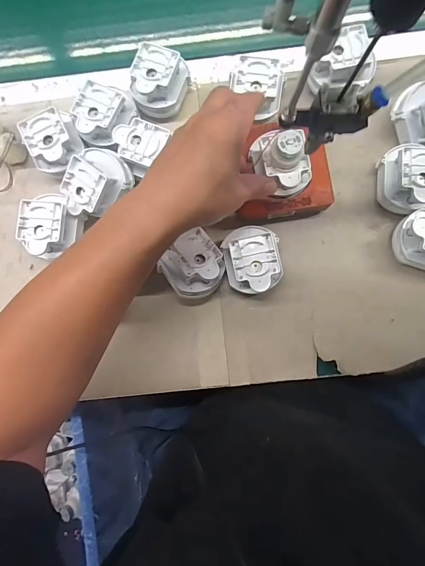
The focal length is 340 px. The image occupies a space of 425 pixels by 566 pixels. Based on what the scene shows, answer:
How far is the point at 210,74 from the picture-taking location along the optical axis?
0.40 meters

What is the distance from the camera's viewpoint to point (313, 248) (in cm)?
38.0

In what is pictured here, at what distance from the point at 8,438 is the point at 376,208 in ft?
1.34

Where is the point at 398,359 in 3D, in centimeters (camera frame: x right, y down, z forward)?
(19.9, 8.2, 36.0)

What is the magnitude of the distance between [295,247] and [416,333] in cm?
16.0

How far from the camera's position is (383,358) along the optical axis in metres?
0.36

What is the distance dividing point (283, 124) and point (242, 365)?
0.789 ft

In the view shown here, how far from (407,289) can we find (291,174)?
0.18m

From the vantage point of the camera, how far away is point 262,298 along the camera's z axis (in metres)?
0.38

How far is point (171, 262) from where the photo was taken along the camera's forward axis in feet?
1.11

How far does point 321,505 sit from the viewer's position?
8.86 inches

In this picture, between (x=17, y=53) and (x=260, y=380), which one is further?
(x=17, y=53)

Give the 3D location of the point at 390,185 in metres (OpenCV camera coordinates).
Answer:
(0.188, -0.103, 0.355)

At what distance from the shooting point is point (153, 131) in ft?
1.15

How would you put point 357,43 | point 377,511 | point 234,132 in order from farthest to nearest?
1. point 357,43
2. point 234,132
3. point 377,511

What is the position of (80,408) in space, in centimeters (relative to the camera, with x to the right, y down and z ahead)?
(-23.3, 22.2, 59.4)

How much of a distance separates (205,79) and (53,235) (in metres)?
0.26

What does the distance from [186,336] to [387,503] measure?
22.5cm

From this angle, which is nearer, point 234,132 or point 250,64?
point 234,132

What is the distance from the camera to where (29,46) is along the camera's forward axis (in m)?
0.44

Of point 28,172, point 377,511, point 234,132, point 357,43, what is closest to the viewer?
point 377,511

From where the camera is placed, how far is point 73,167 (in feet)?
1.12
